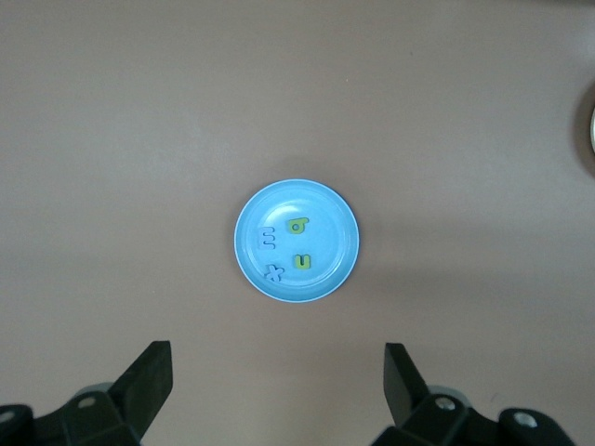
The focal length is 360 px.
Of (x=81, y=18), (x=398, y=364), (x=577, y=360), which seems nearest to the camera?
(x=398, y=364)

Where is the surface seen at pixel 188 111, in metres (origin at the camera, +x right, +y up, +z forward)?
(-0.182, 0.188, 0.581)

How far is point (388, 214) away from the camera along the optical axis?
1.964 ft

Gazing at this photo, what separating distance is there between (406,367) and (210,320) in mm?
539

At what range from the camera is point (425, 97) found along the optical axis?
576mm

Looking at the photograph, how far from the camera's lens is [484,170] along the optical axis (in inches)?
23.20

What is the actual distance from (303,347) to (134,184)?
0.396 m

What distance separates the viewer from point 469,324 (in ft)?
2.029

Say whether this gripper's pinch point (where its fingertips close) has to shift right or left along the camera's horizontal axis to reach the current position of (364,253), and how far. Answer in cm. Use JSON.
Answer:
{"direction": "right", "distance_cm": 11.8}

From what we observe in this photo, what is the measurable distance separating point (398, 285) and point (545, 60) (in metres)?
0.428

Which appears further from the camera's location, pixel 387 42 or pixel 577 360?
pixel 577 360

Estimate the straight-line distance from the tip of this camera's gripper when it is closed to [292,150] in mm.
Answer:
463

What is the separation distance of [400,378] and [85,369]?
2.240 ft

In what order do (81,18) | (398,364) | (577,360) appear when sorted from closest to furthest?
(398,364), (81,18), (577,360)

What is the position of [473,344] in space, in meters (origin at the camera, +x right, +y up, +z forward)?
(0.301, -0.204, 0.622)

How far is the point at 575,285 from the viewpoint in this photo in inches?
24.08

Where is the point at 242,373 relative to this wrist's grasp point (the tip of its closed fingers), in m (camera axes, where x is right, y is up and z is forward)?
(-0.092, -0.196, 0.465)

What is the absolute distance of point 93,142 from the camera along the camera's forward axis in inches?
23.11

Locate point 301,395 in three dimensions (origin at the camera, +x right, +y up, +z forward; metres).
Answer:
(0.002, -0.298, 0.633)

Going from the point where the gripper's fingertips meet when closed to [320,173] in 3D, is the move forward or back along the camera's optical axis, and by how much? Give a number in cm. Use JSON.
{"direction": "forward", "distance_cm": 42.8}

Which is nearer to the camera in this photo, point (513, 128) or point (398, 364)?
point (398, 364)

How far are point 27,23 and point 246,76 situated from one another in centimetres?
35.5

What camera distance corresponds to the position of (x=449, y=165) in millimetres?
589

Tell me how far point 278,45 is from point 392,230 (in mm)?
352

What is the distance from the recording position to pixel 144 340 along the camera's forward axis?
62.4cm

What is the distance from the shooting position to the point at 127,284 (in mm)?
612

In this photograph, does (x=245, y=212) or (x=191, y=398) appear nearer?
(x=245, y=212)
